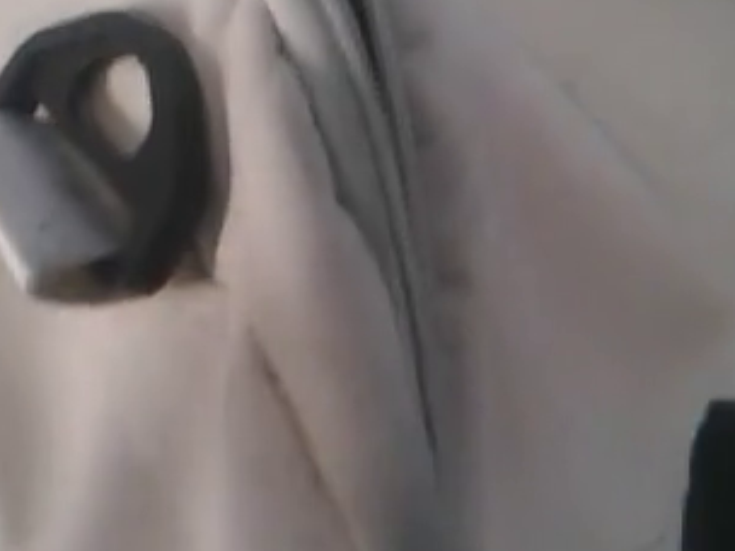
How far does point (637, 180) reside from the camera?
0.909 feet

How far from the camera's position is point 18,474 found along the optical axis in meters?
0.185

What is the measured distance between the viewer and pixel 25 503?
18.3 centimetres

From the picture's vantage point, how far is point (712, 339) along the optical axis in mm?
268

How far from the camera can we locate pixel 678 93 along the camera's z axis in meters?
0.284
